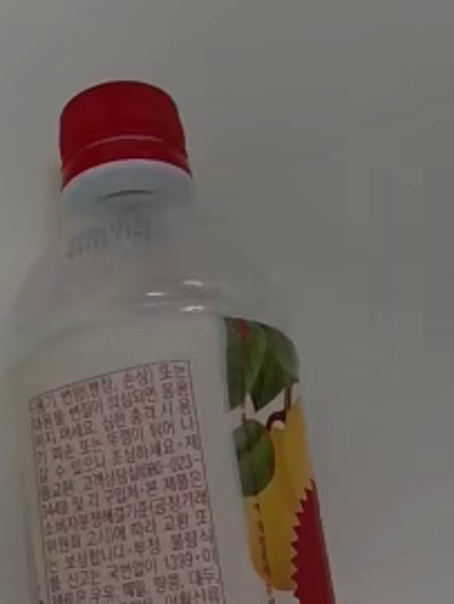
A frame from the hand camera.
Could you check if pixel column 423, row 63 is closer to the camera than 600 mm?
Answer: yes
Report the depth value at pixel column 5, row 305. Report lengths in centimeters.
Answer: 24.5 cm
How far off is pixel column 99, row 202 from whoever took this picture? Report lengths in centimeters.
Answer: 20.4 cm
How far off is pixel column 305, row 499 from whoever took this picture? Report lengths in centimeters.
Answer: 18.0 cm
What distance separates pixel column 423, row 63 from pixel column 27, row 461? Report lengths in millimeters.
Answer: 166 mm
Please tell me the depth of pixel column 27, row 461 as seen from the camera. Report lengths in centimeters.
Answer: 17.5 cm
